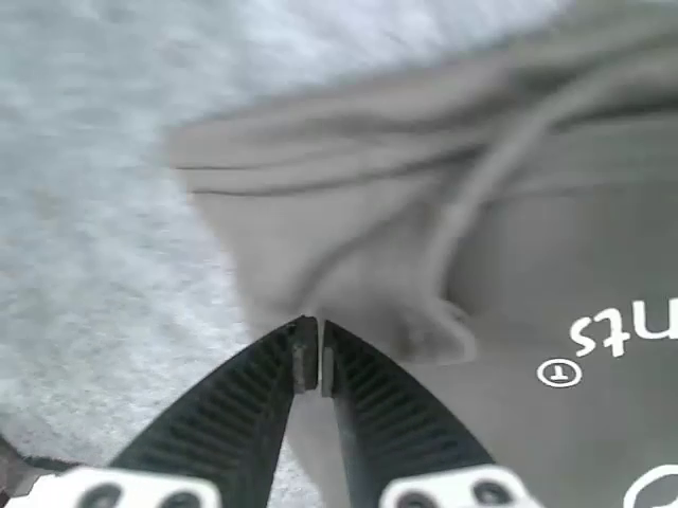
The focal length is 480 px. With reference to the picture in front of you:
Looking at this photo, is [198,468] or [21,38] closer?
[198,468]

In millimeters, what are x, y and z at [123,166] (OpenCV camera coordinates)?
(-68, -27, 145)

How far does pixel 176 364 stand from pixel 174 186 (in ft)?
0.27

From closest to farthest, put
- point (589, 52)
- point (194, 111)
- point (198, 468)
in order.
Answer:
1. point (198, 468)
2. point (589, 52)
3. point (194, 111)

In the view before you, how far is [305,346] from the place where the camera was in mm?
122

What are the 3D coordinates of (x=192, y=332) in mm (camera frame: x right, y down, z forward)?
(-59, 30, 182)

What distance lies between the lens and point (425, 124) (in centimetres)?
11.9

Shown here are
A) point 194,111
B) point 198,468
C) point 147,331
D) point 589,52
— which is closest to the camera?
point 198,468

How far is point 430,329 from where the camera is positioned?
0.15 meters

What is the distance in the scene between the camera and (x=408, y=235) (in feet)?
0.44

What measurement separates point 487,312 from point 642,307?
1.60 inches

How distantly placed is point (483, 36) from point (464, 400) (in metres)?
0.11

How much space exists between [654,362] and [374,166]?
0.10 meters

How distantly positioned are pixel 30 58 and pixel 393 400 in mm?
130

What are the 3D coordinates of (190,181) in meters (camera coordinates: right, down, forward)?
(-0.048, -0.022, 0.145)

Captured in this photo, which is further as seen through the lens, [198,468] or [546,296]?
[546,296]

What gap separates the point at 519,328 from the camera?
0.461 feet

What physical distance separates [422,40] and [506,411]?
0.12 m

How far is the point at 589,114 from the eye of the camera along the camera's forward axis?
0.11 m

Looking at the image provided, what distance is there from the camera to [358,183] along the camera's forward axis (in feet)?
0.43

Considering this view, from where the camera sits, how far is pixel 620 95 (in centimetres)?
11.2

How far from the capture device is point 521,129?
0.373 feet

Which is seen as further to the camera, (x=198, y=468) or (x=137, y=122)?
(x=137, y=122)
